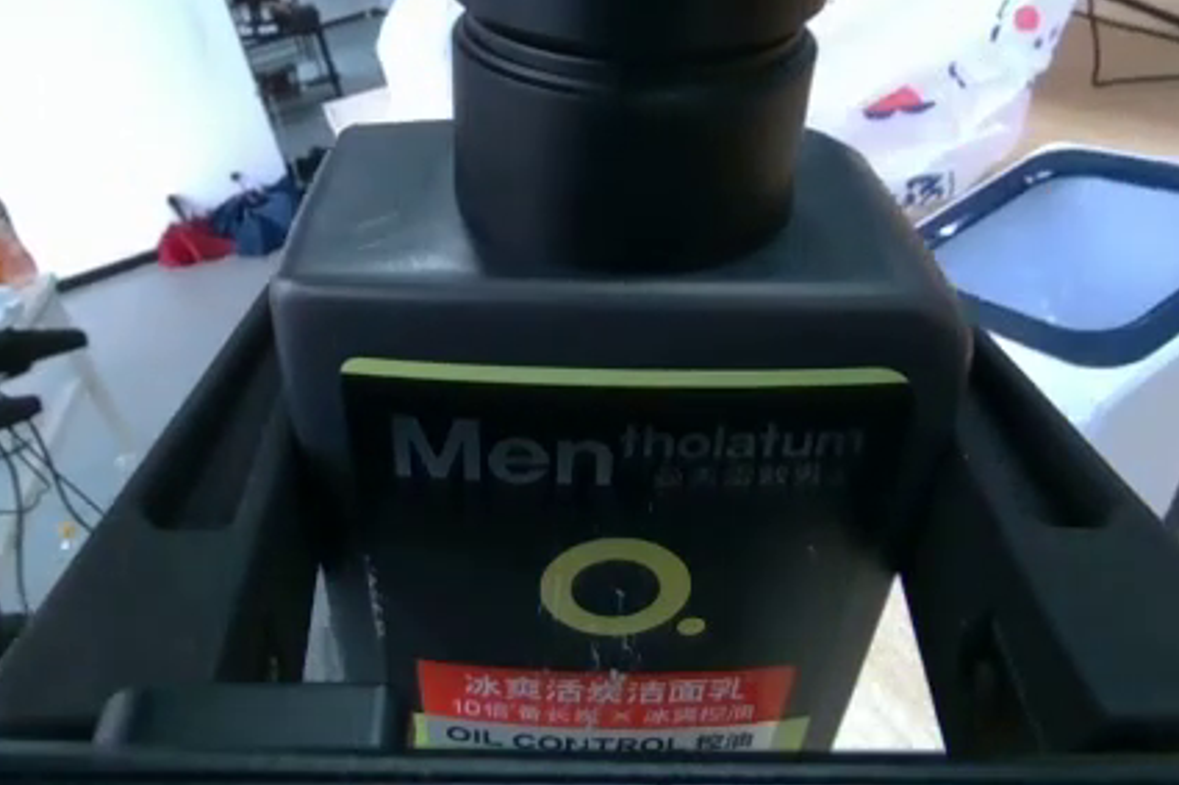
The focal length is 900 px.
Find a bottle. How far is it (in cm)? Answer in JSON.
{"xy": [625, 345], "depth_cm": 7.8}
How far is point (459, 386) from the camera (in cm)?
8.0
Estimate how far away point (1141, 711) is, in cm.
6.2
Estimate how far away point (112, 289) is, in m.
3.380
